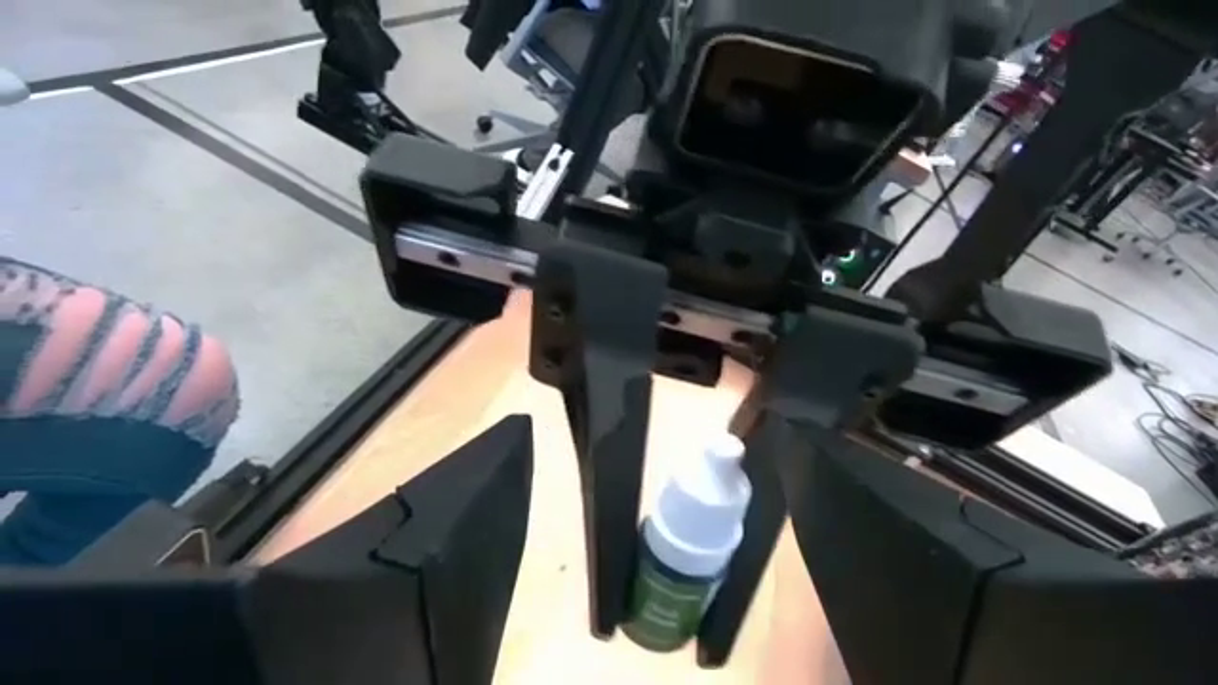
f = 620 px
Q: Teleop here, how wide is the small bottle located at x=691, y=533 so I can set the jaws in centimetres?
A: approximately 1.6 cm
